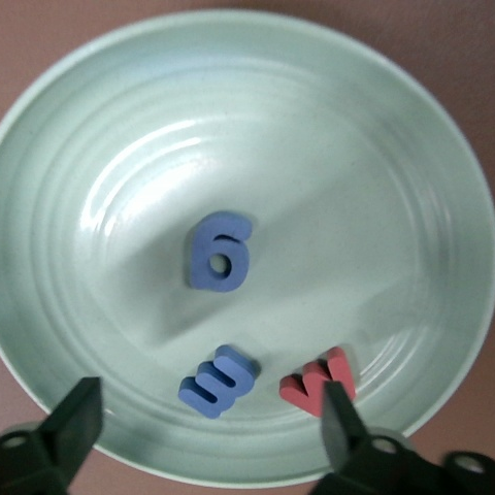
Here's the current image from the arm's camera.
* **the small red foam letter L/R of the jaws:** right
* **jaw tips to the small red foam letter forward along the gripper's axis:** 2 centimetres
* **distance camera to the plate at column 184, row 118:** 15 centimetres
